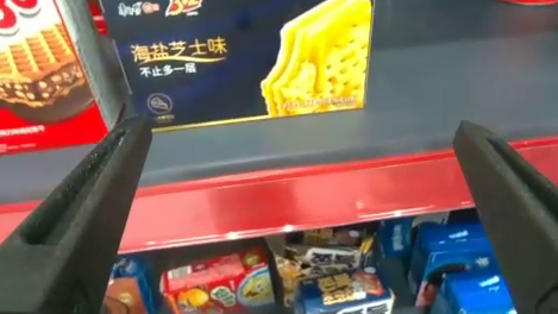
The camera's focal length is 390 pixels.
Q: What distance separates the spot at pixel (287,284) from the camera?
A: 54.9 cm
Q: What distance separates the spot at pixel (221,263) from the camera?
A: 53.7 cm
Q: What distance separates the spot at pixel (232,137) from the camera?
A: 25.9 cm
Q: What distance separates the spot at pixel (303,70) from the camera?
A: 25.2 cm
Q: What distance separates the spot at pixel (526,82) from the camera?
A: 30.3 cm
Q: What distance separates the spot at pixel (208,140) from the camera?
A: 25.7 cm
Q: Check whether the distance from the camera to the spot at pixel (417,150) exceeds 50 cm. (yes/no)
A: no
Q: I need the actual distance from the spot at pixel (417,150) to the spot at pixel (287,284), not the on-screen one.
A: 36.0 cm
